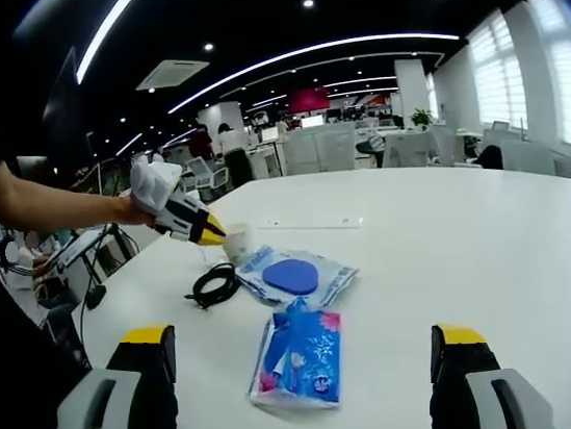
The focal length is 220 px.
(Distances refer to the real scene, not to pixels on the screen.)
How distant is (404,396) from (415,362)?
47 mm

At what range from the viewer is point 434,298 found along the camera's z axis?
0.255 m

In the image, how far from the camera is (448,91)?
10.054ft

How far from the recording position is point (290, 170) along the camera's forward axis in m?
1.362

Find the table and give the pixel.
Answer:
(488, 236)

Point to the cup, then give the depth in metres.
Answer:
(235, 242), 0.429 metres

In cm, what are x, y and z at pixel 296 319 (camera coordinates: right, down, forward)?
(1.4, 13.1, 25.3)

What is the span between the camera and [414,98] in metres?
3.822

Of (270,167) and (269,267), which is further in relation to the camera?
(270,167)

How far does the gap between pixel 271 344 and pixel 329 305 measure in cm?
10.7

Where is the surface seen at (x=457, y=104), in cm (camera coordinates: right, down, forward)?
(329.0, -225.0, 289.0)

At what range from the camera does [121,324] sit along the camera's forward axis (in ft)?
1.119

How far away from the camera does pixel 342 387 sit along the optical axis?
181 millimetres

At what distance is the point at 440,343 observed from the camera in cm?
7.5

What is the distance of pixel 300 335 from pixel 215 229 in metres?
0.242

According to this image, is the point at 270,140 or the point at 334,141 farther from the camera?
the point at 270,140

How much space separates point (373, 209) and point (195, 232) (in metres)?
0.470

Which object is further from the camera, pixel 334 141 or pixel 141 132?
pixel 141 132

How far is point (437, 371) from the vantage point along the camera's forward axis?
64 mm
